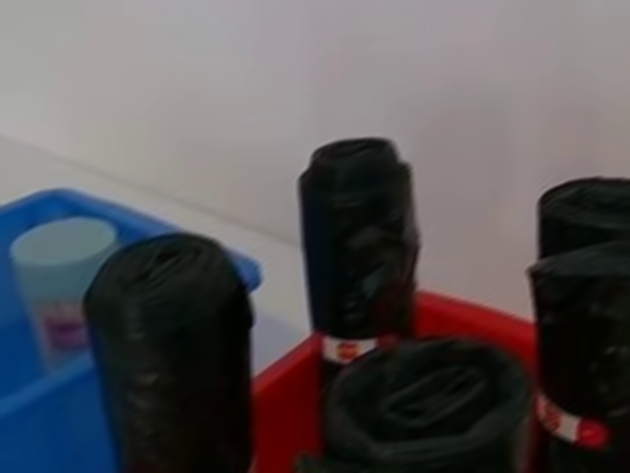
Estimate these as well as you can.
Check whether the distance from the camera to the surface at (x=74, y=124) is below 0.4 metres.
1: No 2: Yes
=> 1
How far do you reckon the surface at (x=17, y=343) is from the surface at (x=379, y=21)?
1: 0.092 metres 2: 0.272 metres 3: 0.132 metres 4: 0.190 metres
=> 2
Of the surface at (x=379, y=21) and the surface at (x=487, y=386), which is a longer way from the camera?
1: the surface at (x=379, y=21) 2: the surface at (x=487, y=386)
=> 1
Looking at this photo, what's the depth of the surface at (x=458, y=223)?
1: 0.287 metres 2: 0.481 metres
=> 2
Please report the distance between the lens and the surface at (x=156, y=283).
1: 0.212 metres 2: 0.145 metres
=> 1
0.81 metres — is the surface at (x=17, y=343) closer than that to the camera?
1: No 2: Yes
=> 2
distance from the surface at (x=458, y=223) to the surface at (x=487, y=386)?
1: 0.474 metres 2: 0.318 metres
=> 2
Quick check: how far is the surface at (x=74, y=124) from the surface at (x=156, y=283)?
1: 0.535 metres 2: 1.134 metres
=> 1
